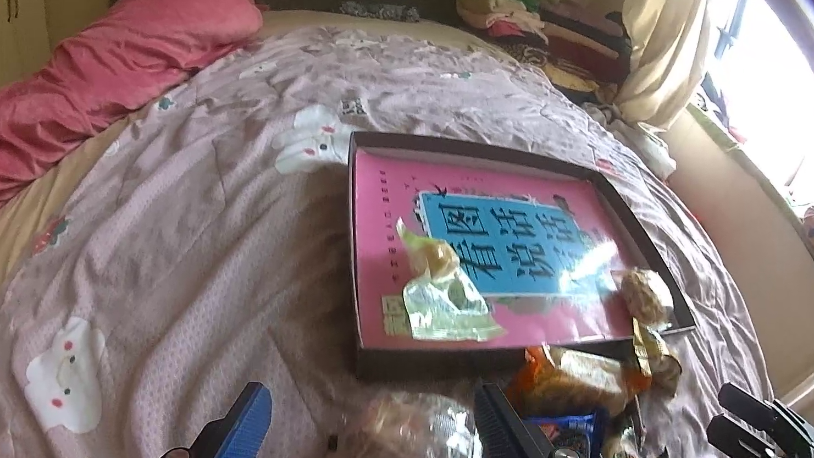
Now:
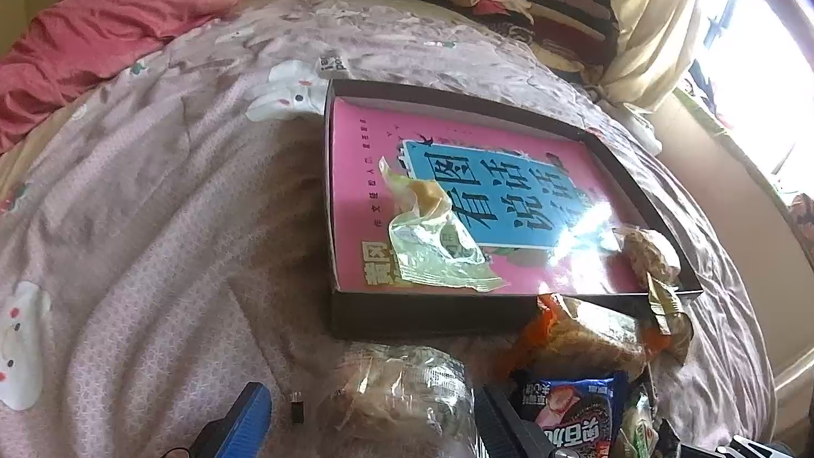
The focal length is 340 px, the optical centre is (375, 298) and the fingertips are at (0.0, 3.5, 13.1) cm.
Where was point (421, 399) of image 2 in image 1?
[423, 439]
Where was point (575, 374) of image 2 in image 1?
[560, 411]
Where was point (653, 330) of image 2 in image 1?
[636, 371]
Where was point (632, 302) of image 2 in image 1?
[618, 345]
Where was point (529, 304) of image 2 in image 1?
[519, 353]
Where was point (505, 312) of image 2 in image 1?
[501, 357]
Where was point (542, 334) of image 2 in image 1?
[530, 379]
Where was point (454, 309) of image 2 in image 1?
[457, 357]
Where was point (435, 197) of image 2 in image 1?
[444, 259]
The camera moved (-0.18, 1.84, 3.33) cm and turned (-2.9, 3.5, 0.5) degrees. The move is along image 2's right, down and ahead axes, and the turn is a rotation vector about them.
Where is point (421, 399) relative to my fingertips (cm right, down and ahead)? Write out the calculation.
In image 1: (423, 439)
Lens distortion: too large to triangulate
Depth by eye ≈ 10.4 cm
Right of the camera = (x - centre x) · depth / focal length = (421 - 375) · 10.4 / 340 = 1.4 cm
Down from the camera = (y - centre y) · depth / focal length = (399 - 298) · 10.4 / 340 = 3.1 cm
Offset = (right, down, depth) - fingertips = (1.4, 3.1, 10.4) - (0.0, 3.5, 13.1) = (1.4, -0.4, -2.7) cm
Is that point where the fingertips would close? maybe
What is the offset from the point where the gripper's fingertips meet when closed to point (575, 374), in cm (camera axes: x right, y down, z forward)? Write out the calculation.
In image 1: (560, 411)
Lens distortion: noticeable, but triangulation still works here
Corrected for the turn = (560, 411) rotated by (2.9, -3.5, -0.5) degrees = (532, 388)
Shift in x = 532 - 575 = -43 px
Pixels from centre = 532 - 375 = 157 px
Depth = (focal length · move right - pixels from centre · move ahead) / shift = (340 · (-0.18) - 157 · 3.33) / (-43) = (-61.2 - 522.81) / (-43) = -584.01 / (-43) = 13.6 cm
Right of the camera ≈ 9.4 cm
Down from the camera ≈ 3.6 cm
Offset = (right, down, depth) - fingertips = (9.4, 3.6, 13.6) - (0.0, 3.5, 13.1) = (9.4, 0.1, 0.5) cm
Is that point where the fingertips would close? no
